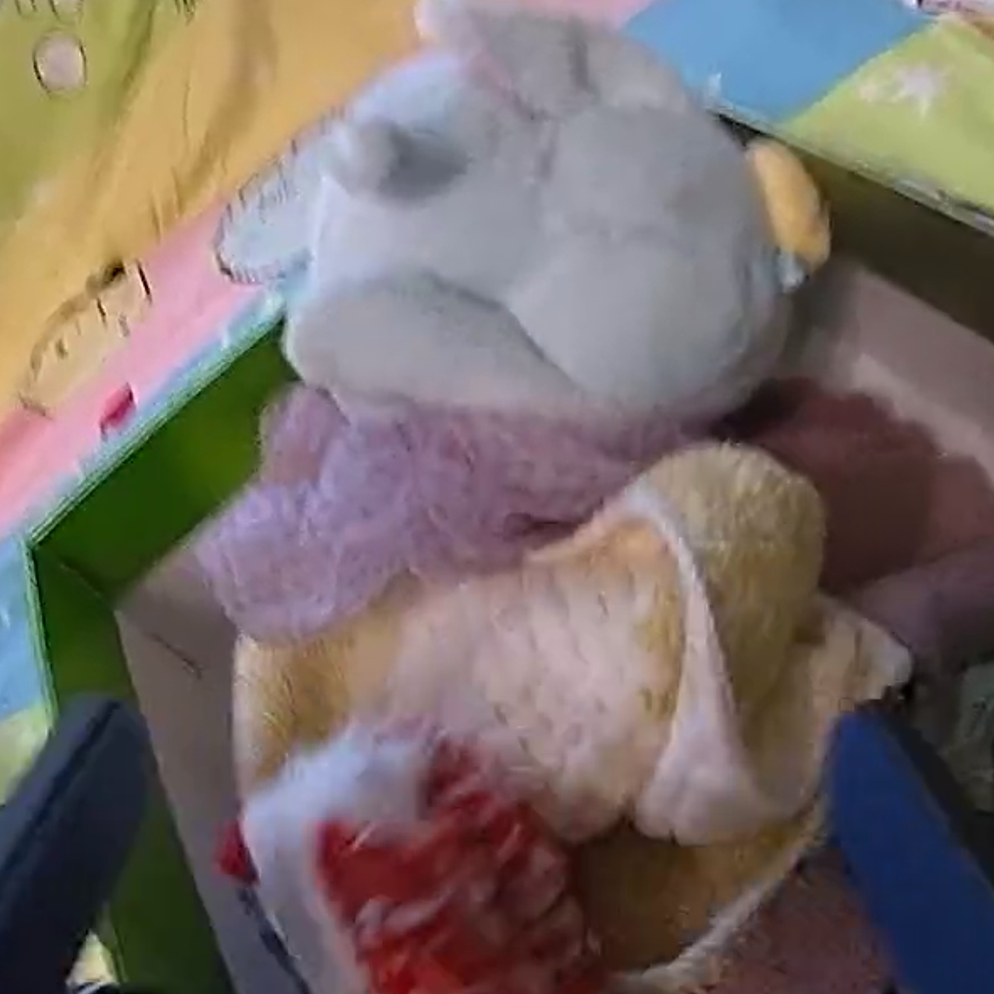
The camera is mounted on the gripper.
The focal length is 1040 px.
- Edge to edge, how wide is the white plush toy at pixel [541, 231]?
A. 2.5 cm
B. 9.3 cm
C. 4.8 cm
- B.
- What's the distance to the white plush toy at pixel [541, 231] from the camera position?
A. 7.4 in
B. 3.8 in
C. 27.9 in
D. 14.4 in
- A.
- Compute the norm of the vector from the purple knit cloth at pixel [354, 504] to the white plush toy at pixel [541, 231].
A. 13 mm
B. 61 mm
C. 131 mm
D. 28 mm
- B.
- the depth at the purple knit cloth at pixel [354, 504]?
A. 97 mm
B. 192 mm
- B.
